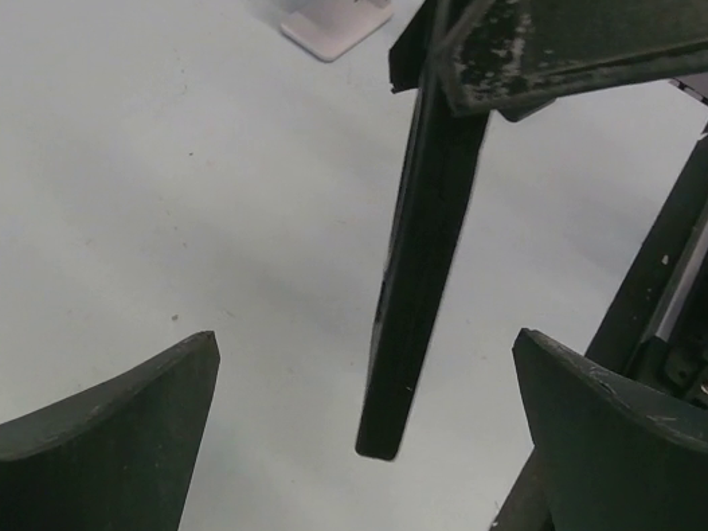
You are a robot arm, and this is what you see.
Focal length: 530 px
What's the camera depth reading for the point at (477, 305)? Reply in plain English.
The depth of the point at (477, 305) is 400 millimetres.
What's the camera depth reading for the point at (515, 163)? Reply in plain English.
The depth of the point at (515, 163) is 474 millimetres.
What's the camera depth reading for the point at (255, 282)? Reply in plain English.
The depth of the point at (255, 282) is 384 millimetres.
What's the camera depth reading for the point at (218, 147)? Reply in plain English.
The depth of the point at (218, 147) is 436 millimetres.
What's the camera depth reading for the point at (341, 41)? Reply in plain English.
The depth of the point at (341, 41) is 509 millimetres.
